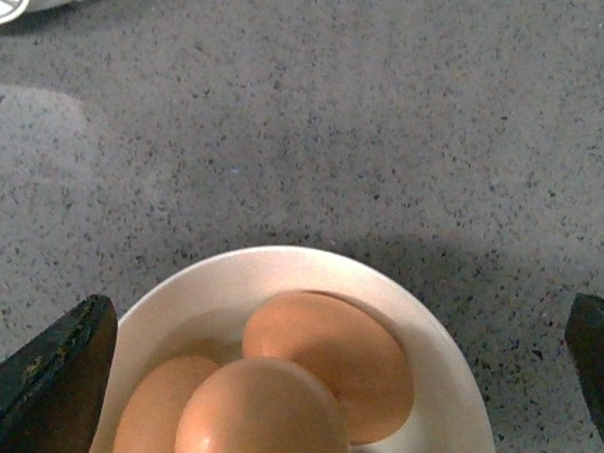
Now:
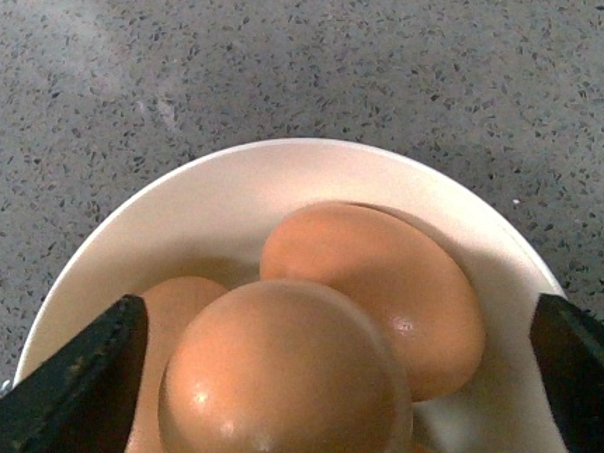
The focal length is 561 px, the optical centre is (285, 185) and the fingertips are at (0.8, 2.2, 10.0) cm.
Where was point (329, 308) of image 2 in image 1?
[293, 379]
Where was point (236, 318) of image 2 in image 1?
[225, 388]
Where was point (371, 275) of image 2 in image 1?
[326, 350]
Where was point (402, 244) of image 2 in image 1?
[351, 326]
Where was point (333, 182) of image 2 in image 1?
[298, 276]
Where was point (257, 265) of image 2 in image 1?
[240, 342]
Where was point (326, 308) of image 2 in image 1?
[291, 378]
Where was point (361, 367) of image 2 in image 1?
[313, 420]
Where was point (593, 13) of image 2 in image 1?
[498, 122]
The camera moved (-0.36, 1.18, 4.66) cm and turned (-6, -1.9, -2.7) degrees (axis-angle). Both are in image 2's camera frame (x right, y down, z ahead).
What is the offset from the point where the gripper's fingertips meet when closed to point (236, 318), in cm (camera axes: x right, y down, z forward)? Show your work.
Match in image 1: (225, 388)
Lens distortion: small
Corrected for the turn = (225, 388) rotated by (6, 1.9, 2.7) degrees = (238, 321)
Parallax in y = 321 - 318 = 3 px, too small to triangulate
Depth by eye ≈ 8.2 cm
Right of the camera = (x - centre x) × depth / focal length = (236 - 285) × 8.2 / 561 = -0.7 cm
Down from the camera = (y - centre y) × depth / focal length = (318 - 185) × 8.2 / 561 = 1.9 cm
From the fingertips = (right, down, depth) - fingertips = (-0.7, 1.9, 8.2) - (0.8, 2.2, 10.0) = (-1.5, -0.3, -1.8) cm
Between the fingers? maybe
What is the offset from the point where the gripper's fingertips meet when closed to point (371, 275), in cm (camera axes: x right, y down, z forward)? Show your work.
Match in image 1: (326, 350)
Lens distortion: small
Corrected for the turn = (326, 350) rotated by (6, 1.9, 2.7) degrees = (337, 290)
Parallax in x = 337 - 371 = -34 px
Pixels from centre = 337 - 285 = 52 px
Depth = (focal length × move right - pixels from centre × move ahead) / parallax = (561 × (-0.36) - 52 × 4.66) / (-34) = (-201.96 - 242.32) / (-34) = -444.28 / (-34) = 13.1 cm
Right of the camera = (x - centre x) × depth / focal length = (371 - 285) × 13.1 / 561 = 2.0 cm
Down from the camera = (y - centre y) × depth / focal length = (275 - 185) × 13.1 / 561 = 2.1 cm
From the fingertips = (right, down, depth) - fingertips = (2.0, 2.1, 13.1) - (0.8, 2.2, 10.0) = (1.2, -0.1, 3.1) cm
Between the fingers? no
